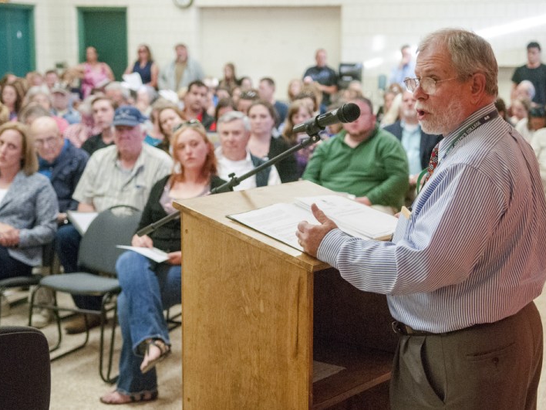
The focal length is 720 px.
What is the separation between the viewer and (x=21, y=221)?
12.4ft

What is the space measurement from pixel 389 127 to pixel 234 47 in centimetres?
653

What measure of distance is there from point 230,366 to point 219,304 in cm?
17

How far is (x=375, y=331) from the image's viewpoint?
2.22m

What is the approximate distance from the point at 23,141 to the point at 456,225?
117 inches

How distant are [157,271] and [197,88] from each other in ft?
12.1

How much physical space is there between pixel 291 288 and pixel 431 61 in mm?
621

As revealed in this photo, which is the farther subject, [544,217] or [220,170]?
[220,170]

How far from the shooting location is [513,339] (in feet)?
5.07

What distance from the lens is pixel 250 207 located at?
2008 mm

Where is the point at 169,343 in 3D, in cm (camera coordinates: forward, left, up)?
(294, 42, -56)

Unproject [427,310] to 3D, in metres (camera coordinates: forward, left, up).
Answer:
(1.57, -0.34, -0.23)

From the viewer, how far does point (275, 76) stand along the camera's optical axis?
1152cm

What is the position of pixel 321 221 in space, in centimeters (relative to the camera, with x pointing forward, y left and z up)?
(170, -12, -4)

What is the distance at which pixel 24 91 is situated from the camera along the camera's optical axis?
8024mm

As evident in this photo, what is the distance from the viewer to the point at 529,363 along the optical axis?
5.22 feet

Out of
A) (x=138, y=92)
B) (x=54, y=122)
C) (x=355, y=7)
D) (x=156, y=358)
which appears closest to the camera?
(x=156, y=358)

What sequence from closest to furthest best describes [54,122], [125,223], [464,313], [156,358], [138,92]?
[464,313] < [156,358] < [125,223] < [54,122] < [138,92]

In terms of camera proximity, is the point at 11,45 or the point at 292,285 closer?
the point at 292,285

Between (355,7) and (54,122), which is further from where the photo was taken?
(355,7)

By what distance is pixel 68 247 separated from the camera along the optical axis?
395cm

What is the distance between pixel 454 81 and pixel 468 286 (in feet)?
1.41

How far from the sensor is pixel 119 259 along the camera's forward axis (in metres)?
3.14
